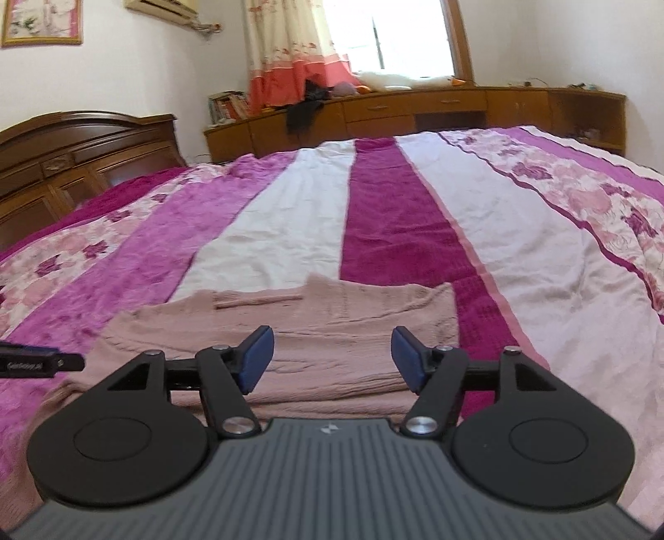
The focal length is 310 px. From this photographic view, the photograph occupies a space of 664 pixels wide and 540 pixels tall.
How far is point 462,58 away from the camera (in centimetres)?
218.5

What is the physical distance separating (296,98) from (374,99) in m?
0.61

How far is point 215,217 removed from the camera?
2.528ft

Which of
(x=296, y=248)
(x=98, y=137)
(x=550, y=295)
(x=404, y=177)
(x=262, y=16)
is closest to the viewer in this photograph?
(x=550, y=295)

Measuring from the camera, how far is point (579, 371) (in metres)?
0.18

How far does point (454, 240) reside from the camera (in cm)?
43.1

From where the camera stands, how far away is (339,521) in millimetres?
33

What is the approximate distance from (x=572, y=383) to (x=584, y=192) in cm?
47.5

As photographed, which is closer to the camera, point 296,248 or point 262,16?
point 296,248

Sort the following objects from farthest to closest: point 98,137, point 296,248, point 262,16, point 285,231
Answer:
point 262,16
point 98,137
point 285,231
point 296,248

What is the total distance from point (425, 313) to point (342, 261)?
0.18 metres

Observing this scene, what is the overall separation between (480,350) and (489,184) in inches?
19.02

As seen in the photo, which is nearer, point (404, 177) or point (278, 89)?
point (404, 177)

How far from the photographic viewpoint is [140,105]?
1.54m

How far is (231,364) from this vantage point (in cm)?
9.2

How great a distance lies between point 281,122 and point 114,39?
1470 mm

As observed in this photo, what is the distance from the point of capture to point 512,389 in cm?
6.3

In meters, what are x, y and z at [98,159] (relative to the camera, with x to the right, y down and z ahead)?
(-1.178, -0.505, 1.179)

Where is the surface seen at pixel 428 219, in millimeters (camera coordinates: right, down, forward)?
(166, -69, 510)

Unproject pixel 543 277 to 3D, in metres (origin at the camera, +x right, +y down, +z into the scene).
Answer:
(0.252, 0.021, 0.305)

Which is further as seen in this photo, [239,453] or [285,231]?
[285,231]

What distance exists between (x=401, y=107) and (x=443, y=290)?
2.20 meters

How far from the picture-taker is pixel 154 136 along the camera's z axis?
1646 mm
